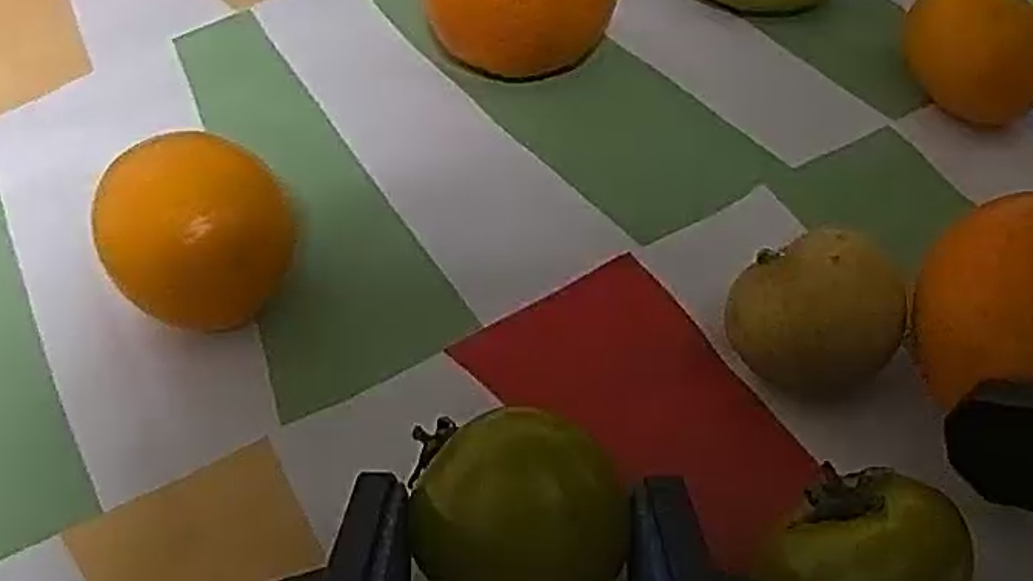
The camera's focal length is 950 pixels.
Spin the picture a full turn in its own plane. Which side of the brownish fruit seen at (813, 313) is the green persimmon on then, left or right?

Left.

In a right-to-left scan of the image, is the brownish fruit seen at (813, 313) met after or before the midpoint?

Before.

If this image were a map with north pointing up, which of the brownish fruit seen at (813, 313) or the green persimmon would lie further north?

The brownish fruit.

